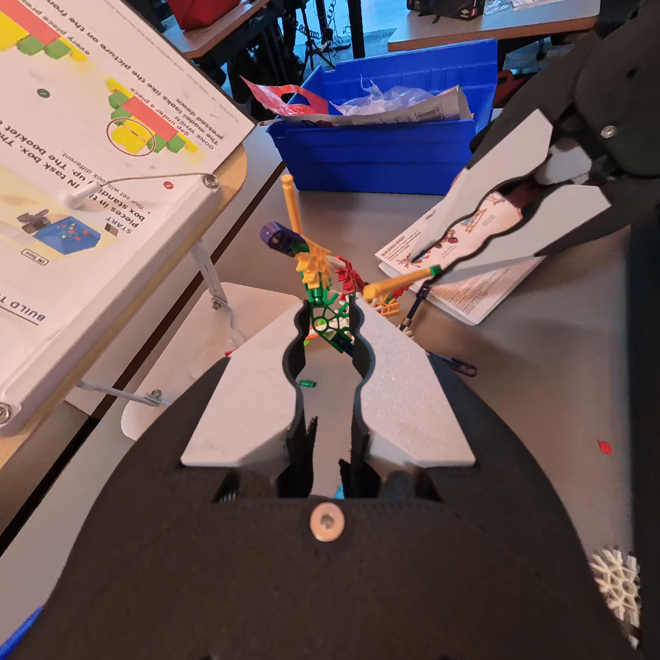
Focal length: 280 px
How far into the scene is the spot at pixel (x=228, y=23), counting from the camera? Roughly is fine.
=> 67 inches
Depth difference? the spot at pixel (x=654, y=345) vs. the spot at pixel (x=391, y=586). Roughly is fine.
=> 7 inches
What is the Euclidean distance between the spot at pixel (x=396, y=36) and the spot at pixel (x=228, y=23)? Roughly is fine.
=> 46 inches
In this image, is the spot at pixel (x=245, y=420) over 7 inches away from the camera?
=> No
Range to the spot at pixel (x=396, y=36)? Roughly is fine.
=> 49 inches
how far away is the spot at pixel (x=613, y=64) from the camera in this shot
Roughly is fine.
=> 5 inches
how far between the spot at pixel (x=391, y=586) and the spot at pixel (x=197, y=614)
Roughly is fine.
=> 1 inch
